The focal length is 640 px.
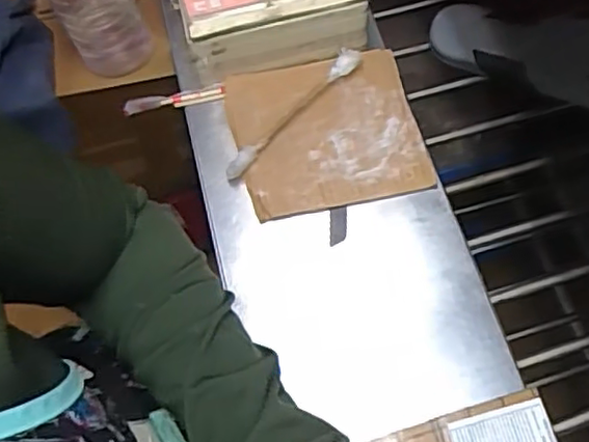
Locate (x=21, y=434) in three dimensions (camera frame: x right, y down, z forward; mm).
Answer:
(-88, 68, 231)

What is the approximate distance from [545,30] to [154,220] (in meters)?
0.537

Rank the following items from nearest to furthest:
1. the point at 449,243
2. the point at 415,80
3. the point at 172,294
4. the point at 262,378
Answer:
the point at 262,378 → the point at 172,294 → the point at 449,243 → the point at 415,80

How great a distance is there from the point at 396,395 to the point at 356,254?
138 mm

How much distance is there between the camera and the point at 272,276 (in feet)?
2.148

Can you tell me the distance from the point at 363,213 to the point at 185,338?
1.125 ft

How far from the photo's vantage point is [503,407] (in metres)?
0.570

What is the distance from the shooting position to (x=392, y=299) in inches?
24.83

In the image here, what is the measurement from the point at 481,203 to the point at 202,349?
71.8 cm

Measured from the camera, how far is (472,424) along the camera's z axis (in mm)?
567

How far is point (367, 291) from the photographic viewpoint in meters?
0.637

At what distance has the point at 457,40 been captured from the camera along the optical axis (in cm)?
75.0

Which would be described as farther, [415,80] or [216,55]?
[415,80]

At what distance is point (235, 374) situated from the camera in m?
0.332

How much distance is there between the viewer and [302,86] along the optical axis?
27.77 inches

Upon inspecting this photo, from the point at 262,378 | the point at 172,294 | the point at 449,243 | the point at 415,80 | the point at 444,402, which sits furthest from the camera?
the point at 415,80

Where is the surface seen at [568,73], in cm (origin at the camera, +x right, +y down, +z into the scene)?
(31.3, -16.8, 69.1)

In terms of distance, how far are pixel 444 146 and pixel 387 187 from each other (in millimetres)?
248

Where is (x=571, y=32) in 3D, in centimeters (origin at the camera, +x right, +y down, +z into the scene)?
(32.3, -21.9, 70.1)

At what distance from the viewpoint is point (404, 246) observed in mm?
644

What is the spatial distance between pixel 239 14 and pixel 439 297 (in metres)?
0.351

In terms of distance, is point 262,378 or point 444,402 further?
point 444,402

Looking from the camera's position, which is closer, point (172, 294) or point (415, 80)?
point (172, 294)
